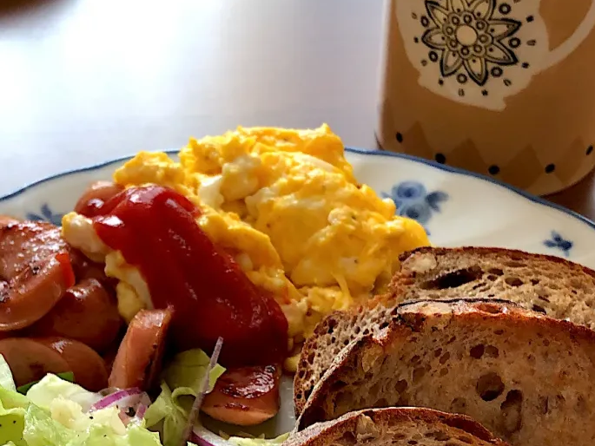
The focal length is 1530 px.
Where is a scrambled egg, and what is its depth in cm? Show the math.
Position in the image: (274, 218)
Endpoints: (67, 215), (427, 241)
Size in pixels = √((427 − 67)² + (241 − 215)²) = 361 px
Actual size ≈ 10.2 cm
Depth = focal length × actual size ÷ size in pixels = 1530 × 10.2 ÷ 361 = 43.2 cm
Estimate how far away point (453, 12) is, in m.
0.43
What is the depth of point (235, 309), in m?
0.42
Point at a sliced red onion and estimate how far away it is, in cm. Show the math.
Position in the image: (203, 386)
Endpoints: (186, 437), (221, 337)
Size in pixels = √((221 − 186)² + (437 − 337)²) = 106 px
Actual size ≈ 2.9 cm
Depth = focal length × actual size ÷ size in pixels = 1530 × 2.9 ÷ 106 = 41.9 cm
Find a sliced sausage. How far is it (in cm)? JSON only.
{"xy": [47, 360], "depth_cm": 40.8}
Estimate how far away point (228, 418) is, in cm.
40.9
